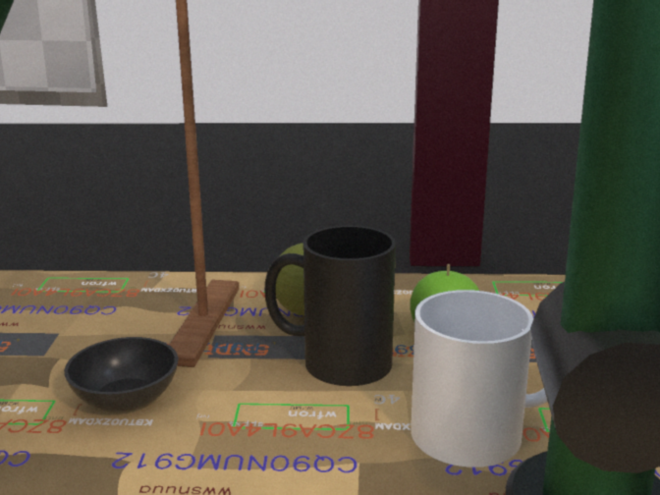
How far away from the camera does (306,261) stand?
0.68 m

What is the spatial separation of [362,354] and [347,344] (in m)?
0.02

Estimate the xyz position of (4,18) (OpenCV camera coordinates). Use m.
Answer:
(-0.173, -0.122, 0.438)

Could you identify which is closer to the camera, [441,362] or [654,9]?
[654,9]

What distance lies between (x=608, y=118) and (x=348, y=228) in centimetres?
34.0

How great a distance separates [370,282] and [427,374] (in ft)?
0.34

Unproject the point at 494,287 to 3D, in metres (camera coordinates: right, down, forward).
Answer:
(0.172, 0.042, 0.876)

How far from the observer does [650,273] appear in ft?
1.39

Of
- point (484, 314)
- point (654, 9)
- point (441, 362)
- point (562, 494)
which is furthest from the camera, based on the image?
point (484, 314)

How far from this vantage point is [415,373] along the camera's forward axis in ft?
1.99

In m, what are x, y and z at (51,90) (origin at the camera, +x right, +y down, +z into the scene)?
(-0.242, -0.136, 0.719)

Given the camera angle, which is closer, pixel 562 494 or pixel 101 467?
pixel 562 494

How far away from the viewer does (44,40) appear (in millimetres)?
704

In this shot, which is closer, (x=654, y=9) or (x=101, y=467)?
(x=654, y=9)

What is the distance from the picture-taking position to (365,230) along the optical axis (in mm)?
719

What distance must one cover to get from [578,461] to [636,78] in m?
0.22

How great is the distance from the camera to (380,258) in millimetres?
662

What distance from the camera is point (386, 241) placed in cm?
70.5

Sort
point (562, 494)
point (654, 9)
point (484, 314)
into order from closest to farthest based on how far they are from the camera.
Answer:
point (654, 9)
point (562, 494)
point (484, 314)

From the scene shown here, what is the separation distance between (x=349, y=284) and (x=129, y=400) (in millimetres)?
193

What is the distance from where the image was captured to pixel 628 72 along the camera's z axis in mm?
393

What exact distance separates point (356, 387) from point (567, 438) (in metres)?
0.27

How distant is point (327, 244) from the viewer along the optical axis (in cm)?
72.2
